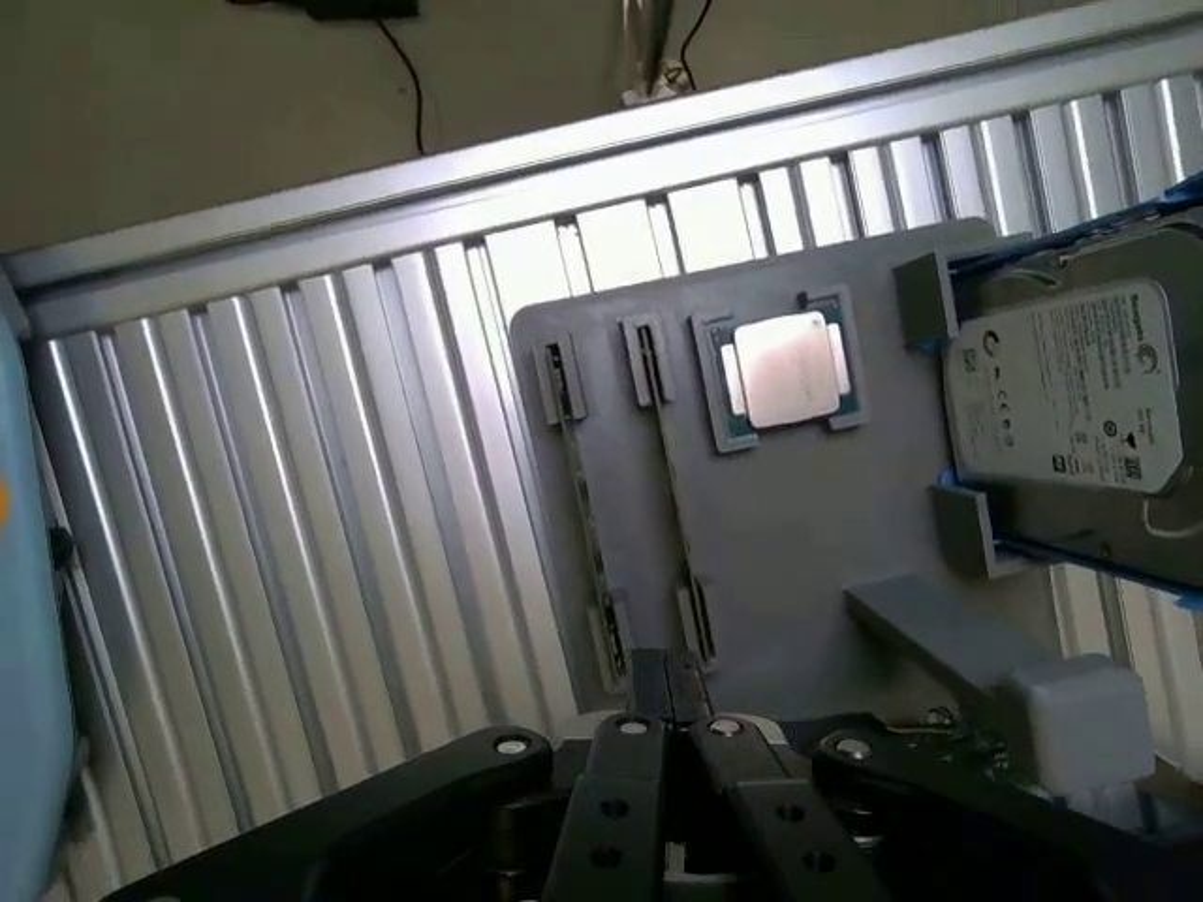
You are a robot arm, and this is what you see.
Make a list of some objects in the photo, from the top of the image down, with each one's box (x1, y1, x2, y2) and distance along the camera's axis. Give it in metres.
1. gray plastic tray: [511, 222, 1047, 718]; 0.315 m
2. silver computer processor: [724, 312, 840, 428]; 0.296 m

